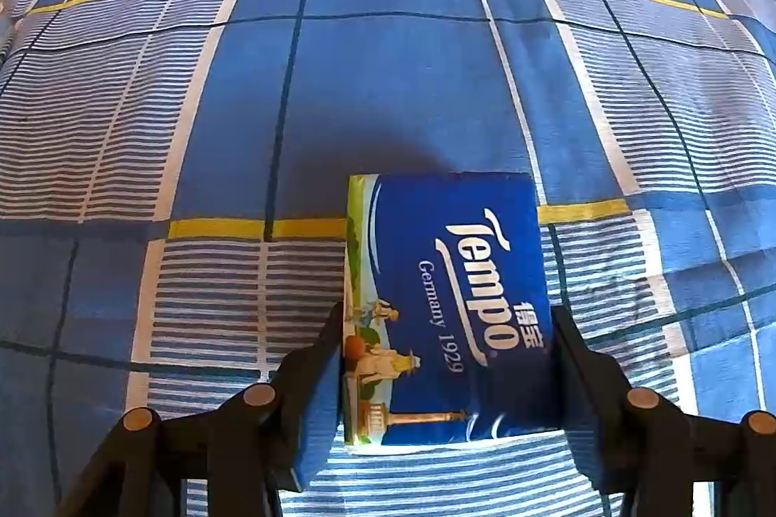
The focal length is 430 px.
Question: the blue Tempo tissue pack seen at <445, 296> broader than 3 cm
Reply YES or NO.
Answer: YES.

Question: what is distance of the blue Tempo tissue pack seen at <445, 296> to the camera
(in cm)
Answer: 9.8 cm.

